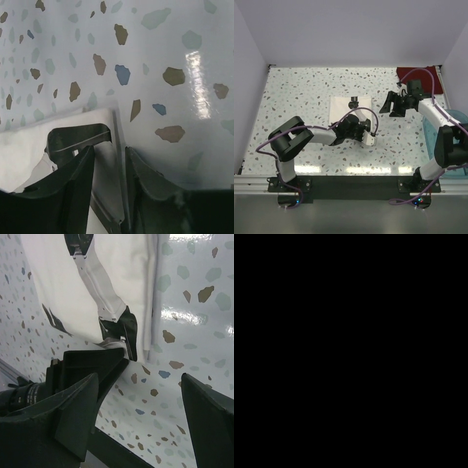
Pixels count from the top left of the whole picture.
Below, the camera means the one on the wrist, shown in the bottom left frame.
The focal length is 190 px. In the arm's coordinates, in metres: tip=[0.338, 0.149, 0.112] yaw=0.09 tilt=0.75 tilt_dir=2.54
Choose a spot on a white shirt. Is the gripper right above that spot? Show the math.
White shirt: at (122, 273)
Where the gripper would land: (191, 339)
Error right in the picture ≈ -0.083 m
Error up in the picture ≈ 0.072 m
Picture right, in the arm's axes = (cos(yaw), sin(yaw)) = (cos(0.09), sin(0.09)) = (0.996, 0.090)
Picture up, in the arm's axes = (-sin(yaw), cos(yaw)) = (-0.090, 0.996)
Move = error right × picture right + error up × picture up = -0.083 × (0.996, 0.090) + 0.072 × (-0.090, 0.996) = (-0.089, 0.064) m
Target = tip + move = (0.338, 0.149) + (-0.089, 0.064) = (0.249, 0.213) m
Distance to move = √((-0.089)² + 0.064²) = 0.110 m
Lined up (within 0.02 m)? 0.110 ≥ 0.02, so no
